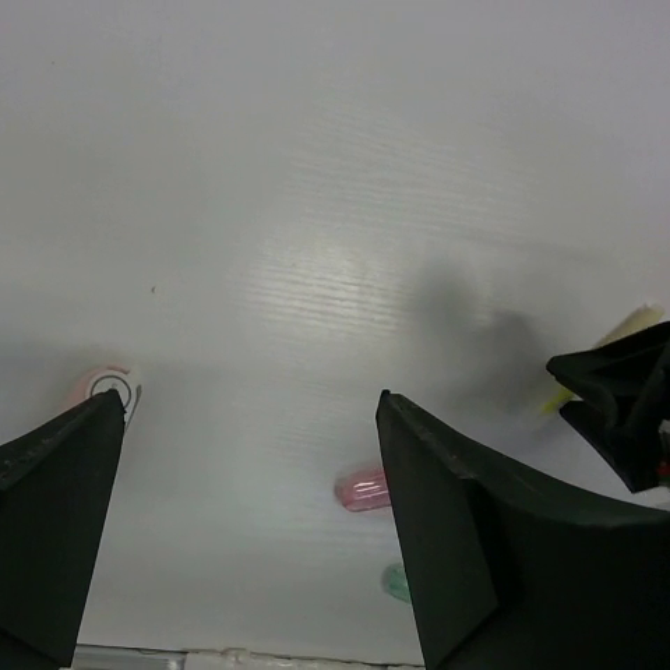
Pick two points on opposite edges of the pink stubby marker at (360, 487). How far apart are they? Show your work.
Physical span ≈ 2.3 cm
Edges: (357, 471), (366, 509)
Span in pixels = √((366 − 357)² + (509 − 471)²) = 39 px
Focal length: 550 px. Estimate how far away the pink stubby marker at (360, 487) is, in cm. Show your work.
Depth = focal length × physical span ÷ span in pixels = 550 × 2.3 ÷ 39 = 32.4 cm
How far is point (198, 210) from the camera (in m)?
0.310
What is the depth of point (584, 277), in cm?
35.2
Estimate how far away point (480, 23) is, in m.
0.332
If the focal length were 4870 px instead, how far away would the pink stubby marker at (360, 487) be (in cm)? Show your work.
Depth = focal length × physical span ÷ span in pixels = 4870 × 2.3 ÷ 39 = 287.2 cm
